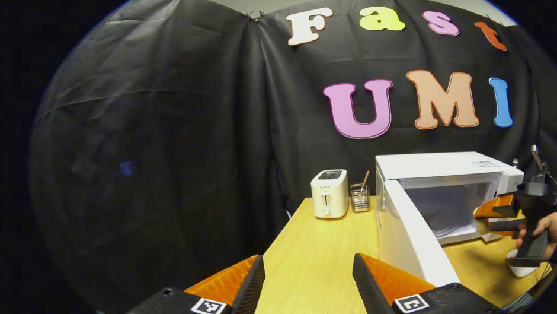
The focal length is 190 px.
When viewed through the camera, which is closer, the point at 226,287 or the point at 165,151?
the point at 226,287

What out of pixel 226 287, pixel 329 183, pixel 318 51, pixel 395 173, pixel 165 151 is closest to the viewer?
pixel 226 287

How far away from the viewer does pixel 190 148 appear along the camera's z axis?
1.841ft

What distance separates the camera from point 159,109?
0.468m

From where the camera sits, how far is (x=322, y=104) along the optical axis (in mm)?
863

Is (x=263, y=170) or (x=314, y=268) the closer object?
(x=314, y=268)

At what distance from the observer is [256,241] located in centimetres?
82.3

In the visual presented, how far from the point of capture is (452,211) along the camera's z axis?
15.01 inches

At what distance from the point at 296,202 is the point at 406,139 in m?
0.661

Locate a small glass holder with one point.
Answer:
(359, 197)

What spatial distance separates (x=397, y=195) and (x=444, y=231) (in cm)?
29.7

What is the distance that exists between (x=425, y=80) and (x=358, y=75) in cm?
32.0

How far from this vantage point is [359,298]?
263 millimetres

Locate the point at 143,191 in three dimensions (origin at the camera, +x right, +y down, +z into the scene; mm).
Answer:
(-372, 90, 409)

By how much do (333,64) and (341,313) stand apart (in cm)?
104.3

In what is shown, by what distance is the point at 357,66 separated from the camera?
751 millimetres

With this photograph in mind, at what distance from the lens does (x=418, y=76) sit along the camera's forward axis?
0.612 m

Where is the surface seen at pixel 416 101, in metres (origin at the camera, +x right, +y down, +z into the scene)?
(0.601, -0.307, 0.650)
